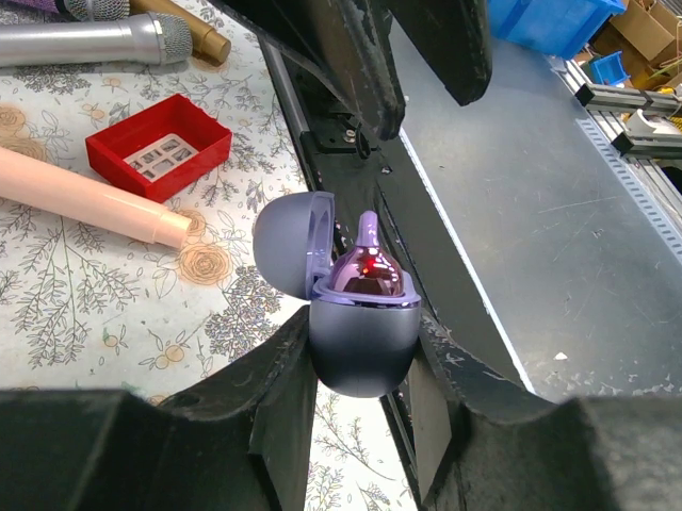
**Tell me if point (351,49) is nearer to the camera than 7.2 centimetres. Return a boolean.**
False

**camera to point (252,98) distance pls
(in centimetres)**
49.8 centimetres, roughly.

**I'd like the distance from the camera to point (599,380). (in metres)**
Its depth is about 0.422 metres.

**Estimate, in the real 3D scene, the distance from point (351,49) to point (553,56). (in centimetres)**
I'd say 85.1 centimetres.

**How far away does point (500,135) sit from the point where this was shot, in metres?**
That's 0.602 metres.

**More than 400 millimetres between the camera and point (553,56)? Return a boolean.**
True

